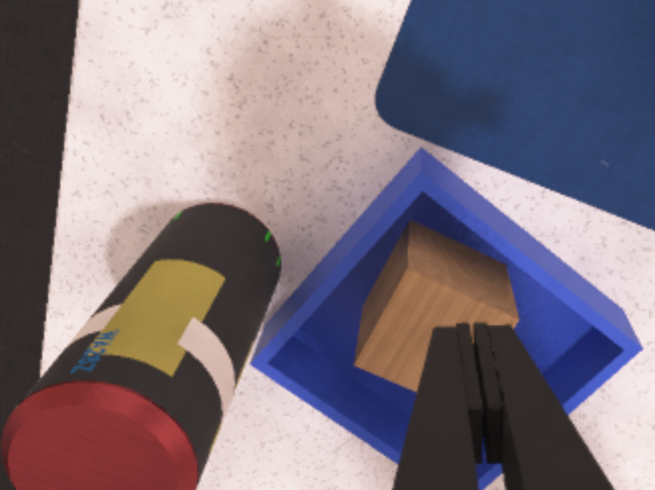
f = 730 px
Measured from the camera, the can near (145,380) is 20.2cm away.
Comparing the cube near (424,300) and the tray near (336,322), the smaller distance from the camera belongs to the cube.
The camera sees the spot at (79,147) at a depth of 31.1cm.
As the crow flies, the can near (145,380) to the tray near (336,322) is 13.7cm.
